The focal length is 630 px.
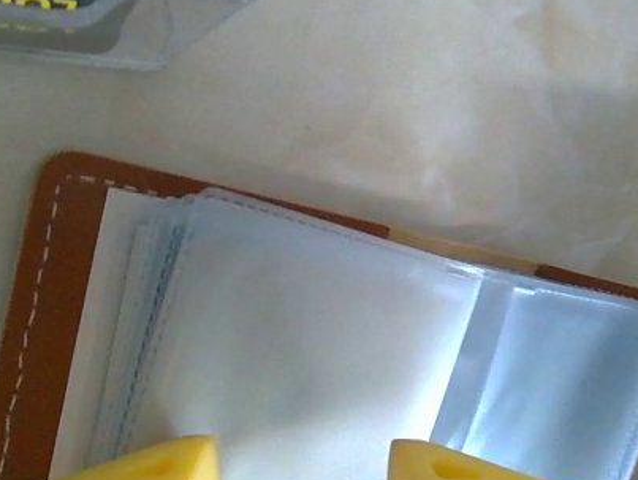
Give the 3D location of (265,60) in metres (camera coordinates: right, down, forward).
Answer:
(-0.008, -0.028, 0.098)

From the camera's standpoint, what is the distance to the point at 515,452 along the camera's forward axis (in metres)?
0.133

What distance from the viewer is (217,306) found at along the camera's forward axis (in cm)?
9.1

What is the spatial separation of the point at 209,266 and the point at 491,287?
5.7 centimetres

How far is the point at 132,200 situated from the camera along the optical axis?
8.7 cm

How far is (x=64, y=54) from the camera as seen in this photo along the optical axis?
0.269 feet

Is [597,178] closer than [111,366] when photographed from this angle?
No

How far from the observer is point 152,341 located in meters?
0.088

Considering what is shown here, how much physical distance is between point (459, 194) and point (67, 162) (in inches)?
2.96

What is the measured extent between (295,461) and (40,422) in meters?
0.041

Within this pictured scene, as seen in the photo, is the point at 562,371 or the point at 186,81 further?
the point at 562,371

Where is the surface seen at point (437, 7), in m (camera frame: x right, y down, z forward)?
(0.022, -0.042, 0.114)

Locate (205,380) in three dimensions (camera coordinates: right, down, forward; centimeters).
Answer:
(-1.7, 2.1, 9.2)

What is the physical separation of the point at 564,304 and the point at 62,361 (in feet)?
0.323

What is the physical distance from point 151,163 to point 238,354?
0.031 metres

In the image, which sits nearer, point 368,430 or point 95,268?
point 95,268

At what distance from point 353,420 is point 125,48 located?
7.0 cm

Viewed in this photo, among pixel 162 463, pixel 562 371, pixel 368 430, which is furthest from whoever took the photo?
pixel 562 371

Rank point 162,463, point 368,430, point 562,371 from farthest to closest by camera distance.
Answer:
point 562,371 → point 368,430 → point 162,463

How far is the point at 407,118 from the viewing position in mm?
115

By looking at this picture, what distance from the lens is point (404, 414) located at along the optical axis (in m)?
0.113

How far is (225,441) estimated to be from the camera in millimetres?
96

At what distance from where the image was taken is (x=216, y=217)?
8.9cm
